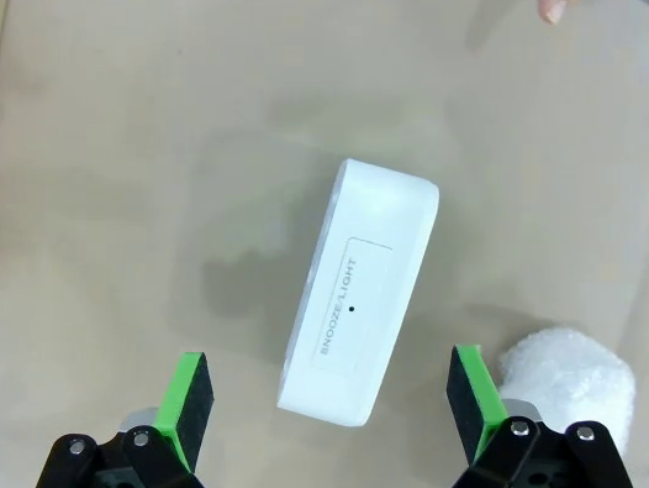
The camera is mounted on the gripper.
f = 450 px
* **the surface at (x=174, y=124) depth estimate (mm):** 260
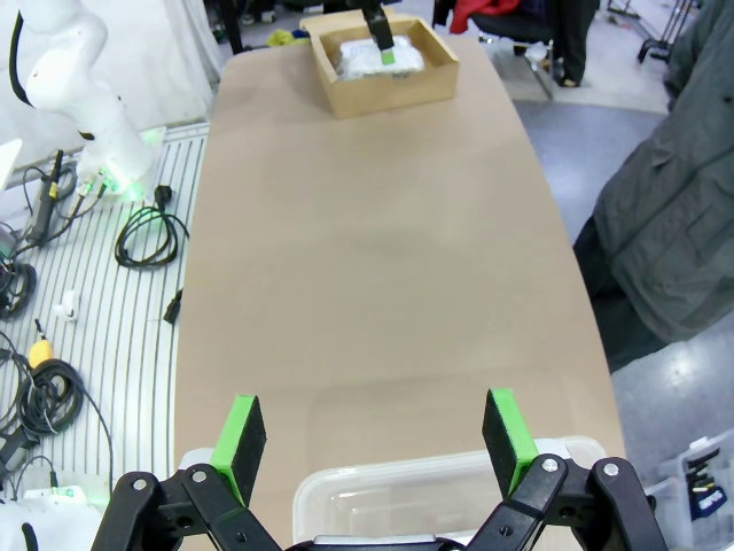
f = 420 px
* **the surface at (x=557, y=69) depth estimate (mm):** 2157
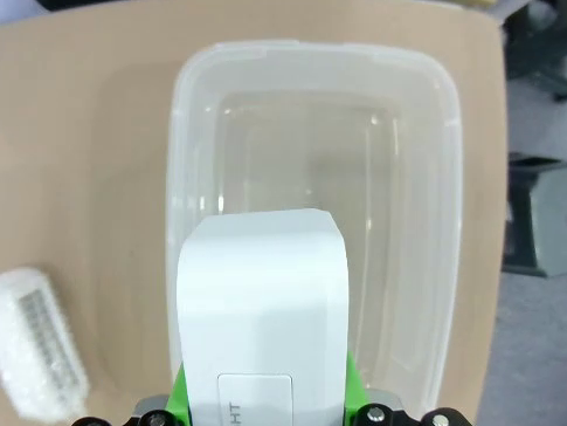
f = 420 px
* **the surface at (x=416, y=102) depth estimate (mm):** 321
